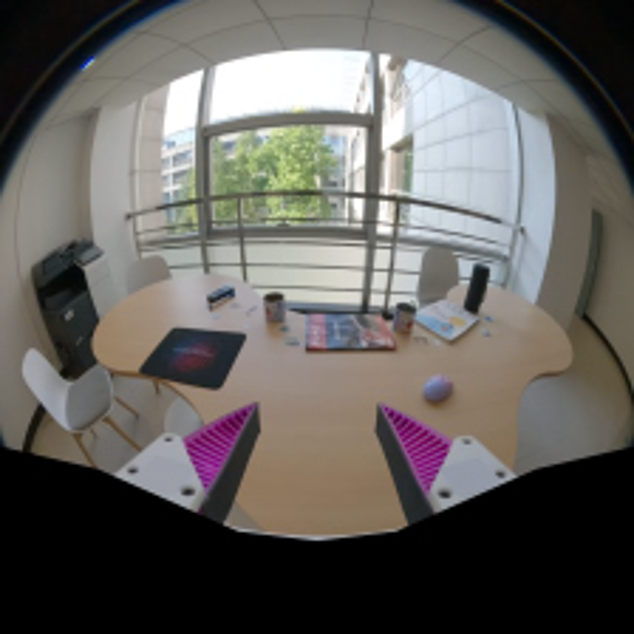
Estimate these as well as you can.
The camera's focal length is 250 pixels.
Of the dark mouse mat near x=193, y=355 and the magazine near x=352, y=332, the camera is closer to the dark mouse mat.
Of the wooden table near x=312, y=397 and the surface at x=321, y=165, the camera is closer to the wooden table near x=312, y=397.
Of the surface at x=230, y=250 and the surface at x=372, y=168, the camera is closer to the surface at x=372, y=168.
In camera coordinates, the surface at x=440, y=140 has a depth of 1.79 metres.
